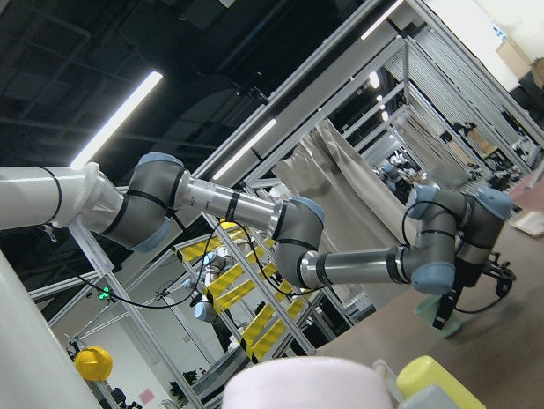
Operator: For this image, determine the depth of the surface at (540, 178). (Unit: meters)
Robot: 1.189 meters
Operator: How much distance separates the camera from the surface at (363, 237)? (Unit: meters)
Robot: 2.155 meters
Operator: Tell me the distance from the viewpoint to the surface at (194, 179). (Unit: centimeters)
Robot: 112.4 centimeters
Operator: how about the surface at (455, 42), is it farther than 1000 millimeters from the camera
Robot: Yes
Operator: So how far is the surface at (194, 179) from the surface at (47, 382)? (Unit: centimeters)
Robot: 64.1 centimeters
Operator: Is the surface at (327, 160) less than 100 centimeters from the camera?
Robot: No
